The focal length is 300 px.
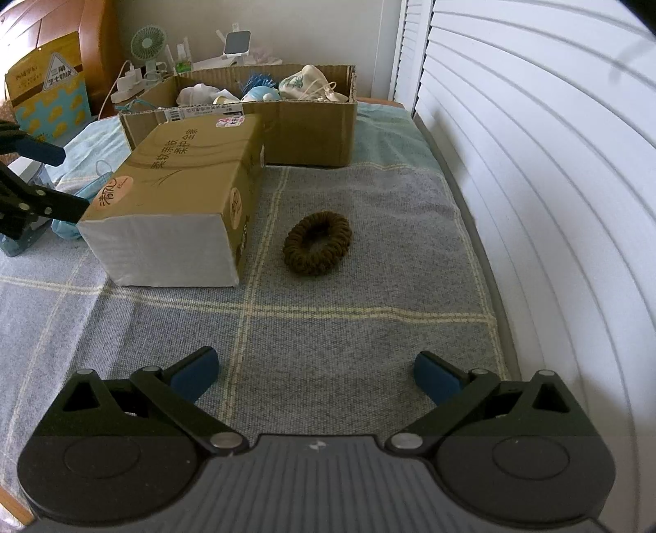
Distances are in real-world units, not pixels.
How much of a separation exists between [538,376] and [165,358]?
0.564 ft

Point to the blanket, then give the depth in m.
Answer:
[369,336], 0.162 m

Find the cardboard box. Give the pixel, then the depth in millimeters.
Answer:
[304,131], 234 millimeters

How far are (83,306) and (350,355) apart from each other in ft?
0.602

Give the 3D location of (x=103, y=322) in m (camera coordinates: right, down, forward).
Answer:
(-0.138, 0.027, 0.161)

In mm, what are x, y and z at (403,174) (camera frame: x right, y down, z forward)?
(77, -96, 255)

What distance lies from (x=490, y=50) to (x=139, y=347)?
35.1 centimetres

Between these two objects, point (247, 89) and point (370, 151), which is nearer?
point (370, 151)

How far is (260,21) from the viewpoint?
2.181ft

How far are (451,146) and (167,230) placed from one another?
29.6 centimetres

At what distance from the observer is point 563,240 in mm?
127

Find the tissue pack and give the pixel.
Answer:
(176, 197)

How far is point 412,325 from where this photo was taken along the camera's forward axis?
0.546 feet

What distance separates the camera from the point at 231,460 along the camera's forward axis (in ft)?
0.153

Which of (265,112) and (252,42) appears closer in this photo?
(265,112)

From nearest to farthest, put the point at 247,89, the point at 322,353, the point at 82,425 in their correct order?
the point at 82,425 < the point at 322,353 < the point at 247,89

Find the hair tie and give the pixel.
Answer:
(318, 243)

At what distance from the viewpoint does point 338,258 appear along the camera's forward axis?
180 mm

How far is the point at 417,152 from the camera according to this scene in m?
0.290

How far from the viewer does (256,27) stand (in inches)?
26.75

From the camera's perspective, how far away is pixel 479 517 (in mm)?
31
